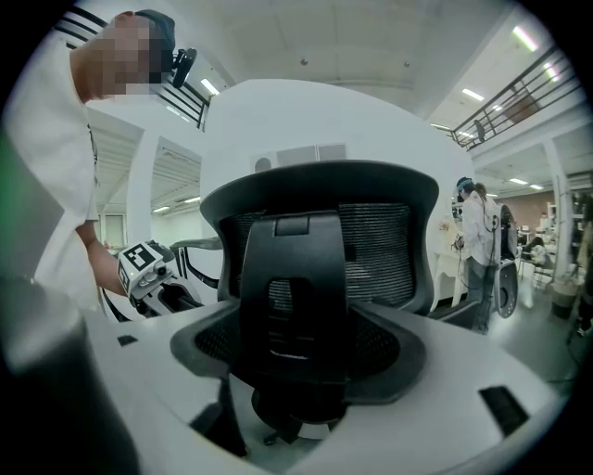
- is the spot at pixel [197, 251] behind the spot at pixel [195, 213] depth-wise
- no
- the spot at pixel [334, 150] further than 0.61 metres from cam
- yes
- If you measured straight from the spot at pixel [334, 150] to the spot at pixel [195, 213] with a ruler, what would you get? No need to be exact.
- 5.3 metres
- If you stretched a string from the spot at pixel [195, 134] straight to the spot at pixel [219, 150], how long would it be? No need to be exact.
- 0.6 metres
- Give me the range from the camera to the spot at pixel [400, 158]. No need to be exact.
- 1.1 metres
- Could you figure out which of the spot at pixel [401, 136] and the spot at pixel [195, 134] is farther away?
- the spot at pixel [195, 134]
